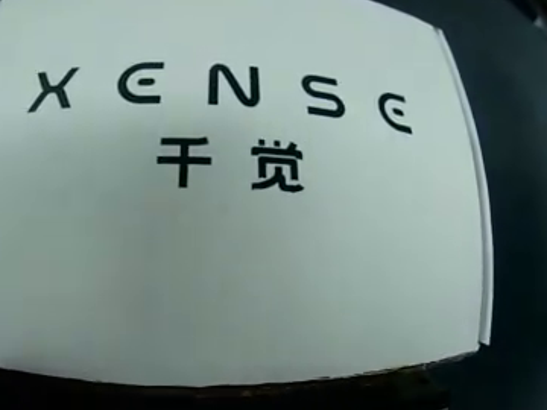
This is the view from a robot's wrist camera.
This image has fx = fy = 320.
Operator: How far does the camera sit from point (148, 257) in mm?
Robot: around 77 millimetres
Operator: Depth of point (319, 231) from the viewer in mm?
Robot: around 90 millimetres
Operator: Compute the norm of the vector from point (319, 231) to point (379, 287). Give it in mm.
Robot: around 25 millimetres
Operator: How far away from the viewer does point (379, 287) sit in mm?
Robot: around 91 millimetres
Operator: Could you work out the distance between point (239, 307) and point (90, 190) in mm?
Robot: around 52 millimetres
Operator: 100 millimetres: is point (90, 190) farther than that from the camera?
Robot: nope
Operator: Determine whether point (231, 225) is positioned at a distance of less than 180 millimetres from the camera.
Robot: yep
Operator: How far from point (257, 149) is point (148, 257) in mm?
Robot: around 43 millimetres
